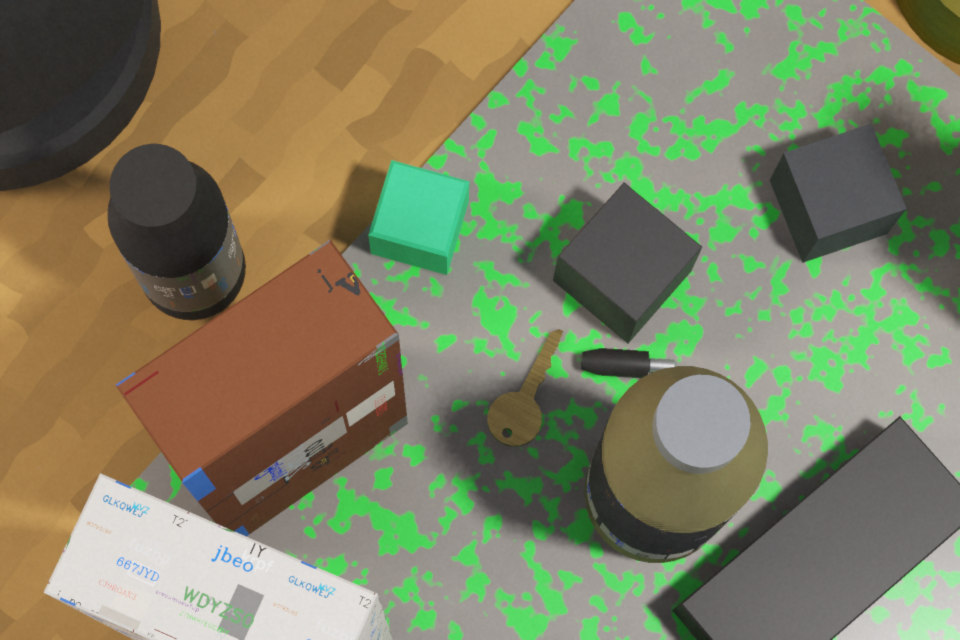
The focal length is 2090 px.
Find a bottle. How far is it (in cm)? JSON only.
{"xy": [175, 232], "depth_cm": 73.7}
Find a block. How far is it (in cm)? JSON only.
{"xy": [626, 262], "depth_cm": 79.7}
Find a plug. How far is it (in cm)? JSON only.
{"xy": [622, 362], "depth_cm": 81.7}
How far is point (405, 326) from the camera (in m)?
0.83
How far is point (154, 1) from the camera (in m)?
0.84
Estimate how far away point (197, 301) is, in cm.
80.4
